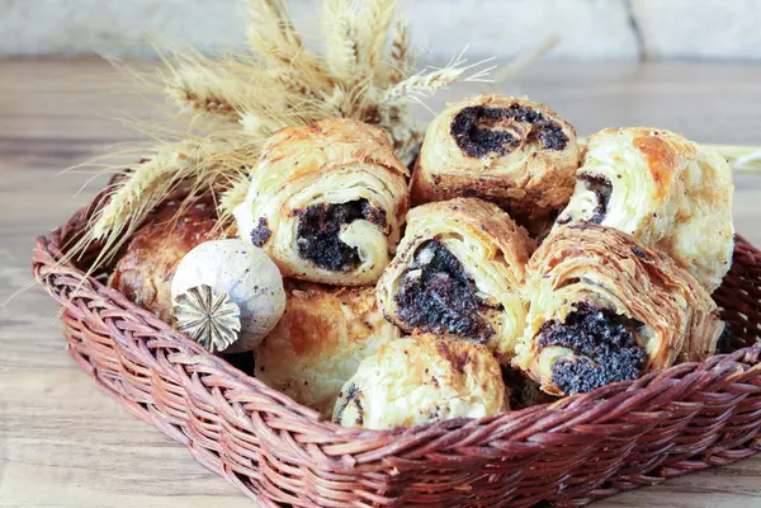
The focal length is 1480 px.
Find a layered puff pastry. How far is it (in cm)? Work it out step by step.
Location: (609, 313)
Edges: (530, 310), (715, 313)
Size in pixels = sqrt((715 - 530)**2 + (313 - 310)**2) = 185 px
True size ~ 6.3 cm
Distance = focal length * true size / size in pixels = 1480 * 6.3 / 185 = 50.4 cm
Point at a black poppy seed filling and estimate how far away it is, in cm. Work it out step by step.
Location: (501, 141)
Edges: (450, 130), (565, 133)
Size in pixels = sqrt((565 - 450)**2 + (133 - 130)**2) = 115 px
True size ~ 4.4 cm
Distance = focal length * true size / size in pixels = 1480 * 4.4 / 115 = 56.6 cm
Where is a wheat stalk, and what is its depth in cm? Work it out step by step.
Location: (435, 80)
Edges: (379, 100), (492, 59)
Size in pixels = sqrt((492 - 379)**2 + (100 - 59)**2) = 120 px
True size ~ 5.0 cm
Distance = focal length * true size / size in pixels = 1480 * 5.0 / 120 = 61.7 cm
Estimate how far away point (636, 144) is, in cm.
55.5
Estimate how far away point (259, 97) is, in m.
0.629
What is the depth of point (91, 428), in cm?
57.7
